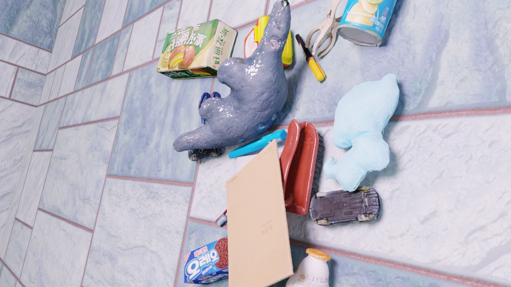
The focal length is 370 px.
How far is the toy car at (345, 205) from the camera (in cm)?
51.8
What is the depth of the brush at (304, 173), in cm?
57.3
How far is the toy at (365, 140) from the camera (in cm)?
51.8
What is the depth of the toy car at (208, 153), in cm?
79.2
